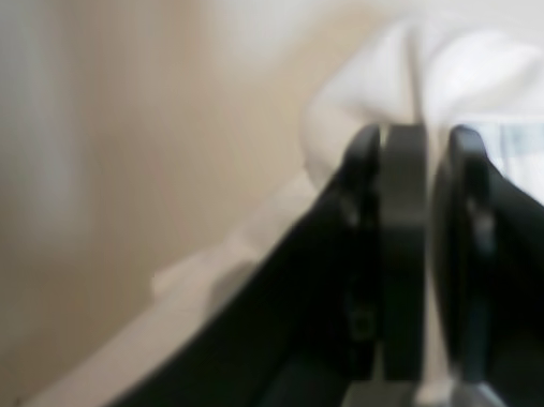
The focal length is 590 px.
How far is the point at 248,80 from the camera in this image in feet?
0.65

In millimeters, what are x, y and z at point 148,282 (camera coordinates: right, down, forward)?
(-36, 24, 197)

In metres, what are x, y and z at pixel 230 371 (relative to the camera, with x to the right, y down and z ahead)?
(-0.004, 0.018, 0.067)

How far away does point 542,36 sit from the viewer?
6.81 inches

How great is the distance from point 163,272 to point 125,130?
0.05 metres

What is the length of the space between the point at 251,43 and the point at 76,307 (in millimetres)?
99

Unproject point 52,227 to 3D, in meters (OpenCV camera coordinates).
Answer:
(-0.066, 0.008, 0.209)

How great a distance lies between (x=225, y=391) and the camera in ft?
0.21

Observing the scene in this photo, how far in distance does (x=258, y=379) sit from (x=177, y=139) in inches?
5.72

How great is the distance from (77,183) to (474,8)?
13.8cm

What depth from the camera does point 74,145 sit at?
0.694ft

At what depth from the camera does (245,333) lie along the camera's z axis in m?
0.07

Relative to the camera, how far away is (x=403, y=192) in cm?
9.5

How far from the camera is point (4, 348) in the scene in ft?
0.68

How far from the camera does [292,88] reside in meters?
0.19

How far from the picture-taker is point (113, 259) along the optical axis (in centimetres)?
20.2
